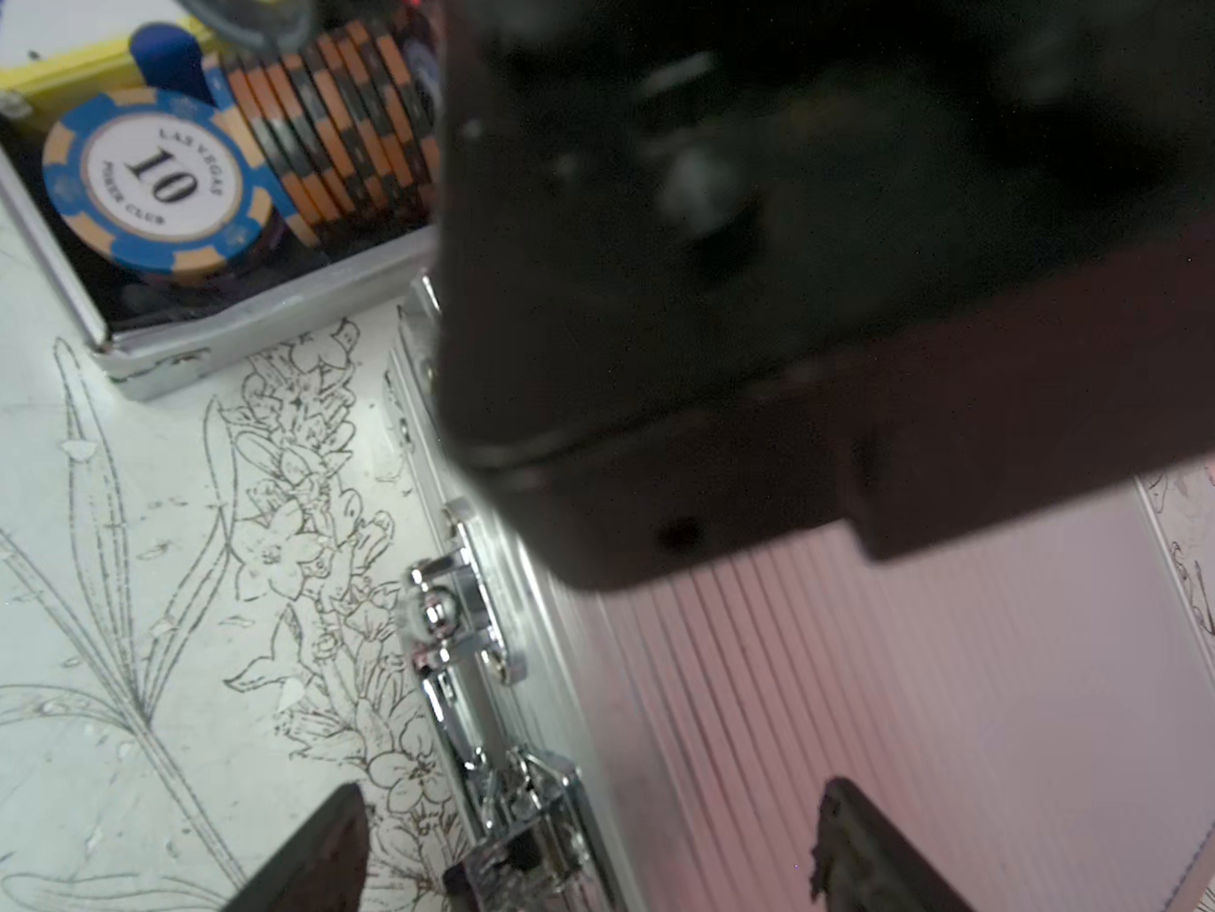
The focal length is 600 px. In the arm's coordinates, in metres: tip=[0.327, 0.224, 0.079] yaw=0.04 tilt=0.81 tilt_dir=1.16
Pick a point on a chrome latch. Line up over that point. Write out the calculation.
Chrome latch: pixel (524, 831)
Where the gripper would land: (565, 799)
Error right in the picture ≈ -0.005 m
Error up in the picture ≈ -0.007 m
Picture right, in the arm's axes = (cos(yaw), sin(yaw)) = (cos(0.04), sin(0.04)) = (0.999, 0.040)
Picture up, in the arm's axes = (-sin(yaw), cos(yaw)) = (-0.040, 0.999)
Move = error right × picture right + error up × picture up = -0.005 × (0.999, 0.040) + (-0.007) × (-0.040, 0.999) = (-0.005, -0.007) m
Target = tip + move = (0.327, 0.224) + (-0.005, -0.007) = (0.322, 0.217) m
Distance to move = √((-0.005)² + (-0.007)²) = 0.009 m
Lined up already (within 0.02 m)? 0.009 < 0.02, so yes
